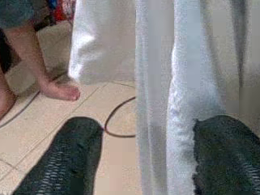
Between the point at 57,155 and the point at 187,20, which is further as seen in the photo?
the point at 187,20

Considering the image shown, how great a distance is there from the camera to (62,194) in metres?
0.06

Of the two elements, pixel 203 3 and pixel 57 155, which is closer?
pixel 57 155

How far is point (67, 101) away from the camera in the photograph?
1.35 metres

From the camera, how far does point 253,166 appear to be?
0.228 feet

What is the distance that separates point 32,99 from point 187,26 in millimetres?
1399

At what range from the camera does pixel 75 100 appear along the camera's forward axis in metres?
1.33

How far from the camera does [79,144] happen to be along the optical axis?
0.08 metres

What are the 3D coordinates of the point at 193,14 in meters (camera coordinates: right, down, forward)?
(0.020, -0.025, 0.100)

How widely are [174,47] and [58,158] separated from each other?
52 millimetres

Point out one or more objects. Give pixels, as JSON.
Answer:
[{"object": "hanging cloth", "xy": [253, 52]}]

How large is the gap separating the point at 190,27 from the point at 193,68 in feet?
0.04

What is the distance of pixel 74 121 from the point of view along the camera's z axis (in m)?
0.10

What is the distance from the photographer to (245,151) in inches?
2.91

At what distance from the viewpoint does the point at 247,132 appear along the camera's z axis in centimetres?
8.2

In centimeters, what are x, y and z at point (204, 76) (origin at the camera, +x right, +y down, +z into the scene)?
(2.3, -0.6, 9.9)
